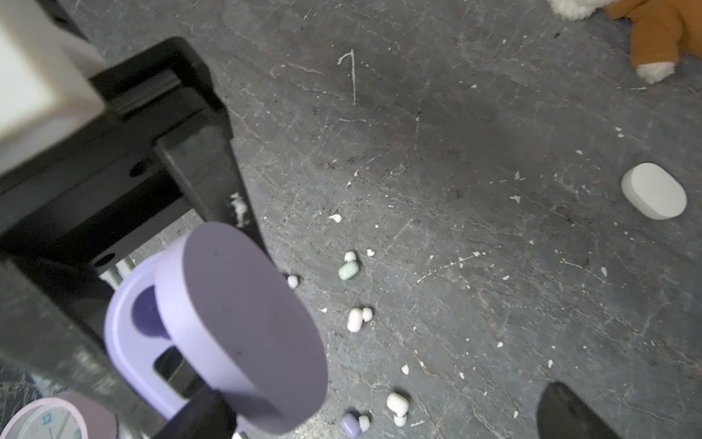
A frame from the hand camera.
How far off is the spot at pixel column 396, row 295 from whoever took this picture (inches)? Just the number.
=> 15.7
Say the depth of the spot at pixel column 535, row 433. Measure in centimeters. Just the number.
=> 36.1
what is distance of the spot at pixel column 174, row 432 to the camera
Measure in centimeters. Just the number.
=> 8.1
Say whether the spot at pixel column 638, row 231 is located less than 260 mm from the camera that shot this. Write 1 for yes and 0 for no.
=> 0
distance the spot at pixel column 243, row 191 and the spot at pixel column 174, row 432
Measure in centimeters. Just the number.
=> 6.8
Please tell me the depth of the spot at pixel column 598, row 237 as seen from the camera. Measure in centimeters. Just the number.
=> 38.1
